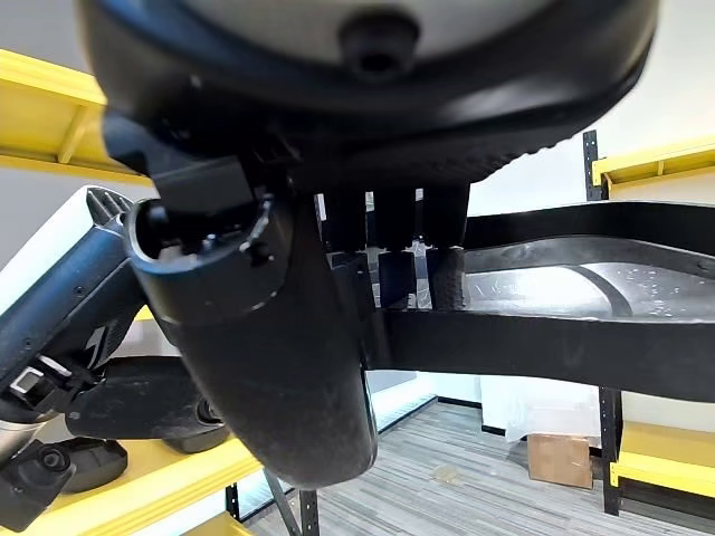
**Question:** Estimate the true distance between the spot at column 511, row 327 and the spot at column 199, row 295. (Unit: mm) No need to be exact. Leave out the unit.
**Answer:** 78

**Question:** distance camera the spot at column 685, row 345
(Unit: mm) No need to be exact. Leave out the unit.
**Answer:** 85

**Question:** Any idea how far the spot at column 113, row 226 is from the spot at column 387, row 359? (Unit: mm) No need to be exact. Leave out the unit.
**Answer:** 128

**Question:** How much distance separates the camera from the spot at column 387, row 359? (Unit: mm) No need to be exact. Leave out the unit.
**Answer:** 103

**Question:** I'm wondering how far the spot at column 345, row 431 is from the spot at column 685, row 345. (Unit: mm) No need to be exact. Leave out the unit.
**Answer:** 89

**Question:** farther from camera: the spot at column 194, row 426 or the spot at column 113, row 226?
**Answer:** spot at column 194, row 426

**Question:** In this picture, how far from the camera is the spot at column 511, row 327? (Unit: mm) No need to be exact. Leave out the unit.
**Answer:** 93

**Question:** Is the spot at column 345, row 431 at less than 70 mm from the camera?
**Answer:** No

